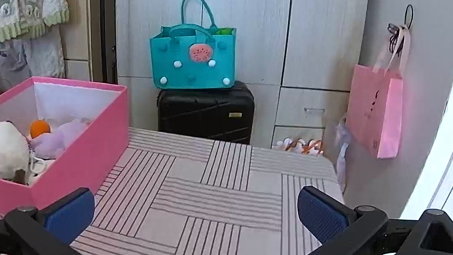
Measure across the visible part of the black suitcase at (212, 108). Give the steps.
True size ~ 35.0 cm
Opposite edges: (157, 100), (253, 114)
Size in pixels = sqrt((253 - 157)**2 + (114 - 100)**2) = 97 px
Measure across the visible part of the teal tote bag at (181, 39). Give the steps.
True size ~ 29.2 cm
Opposite edges: (150, 39), (235, 39)
Size in pixels = 235 - 150 = 85 px
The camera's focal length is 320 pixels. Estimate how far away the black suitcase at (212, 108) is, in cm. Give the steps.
Depth = focal length * true size / size in pixels = 320 * 35.0 / 97 = 115.5 cm
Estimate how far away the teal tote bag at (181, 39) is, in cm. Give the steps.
Depth = focal length * true size / size in pixels = 320 * 29.2 / 85 = 109.9 cm
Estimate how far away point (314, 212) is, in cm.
10.5
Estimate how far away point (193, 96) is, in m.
1.131
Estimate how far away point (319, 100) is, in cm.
132.7
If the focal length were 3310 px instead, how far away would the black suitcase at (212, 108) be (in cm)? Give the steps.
Depth = focal length * true size / size in pixels = 3310 * 35.0 / 97 = 1194.3 cm
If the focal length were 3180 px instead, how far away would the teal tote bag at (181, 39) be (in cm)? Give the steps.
Depth = focal length * true size / size in pixels = 3180 * 29.2 / 85 = 1092.4 cm
